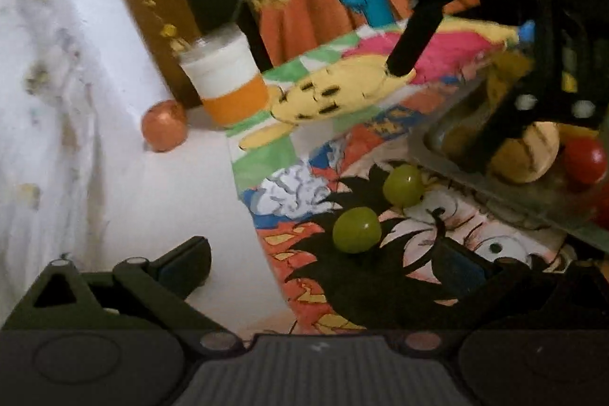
Find the real distance, not the image one, between the small red fruit @ (585, 159) and the green grape @ (358, 231). Give it in centimetres. A rough figure will do. Digits only. Answer: 14
narrower than 6 cm, the green grape @ (358, 231)? Answer: Yes.
From the camera, how far is the green grape @ (358, 231)? Give it in centimetres. A rough figure will do. Digits only. Answer: 18
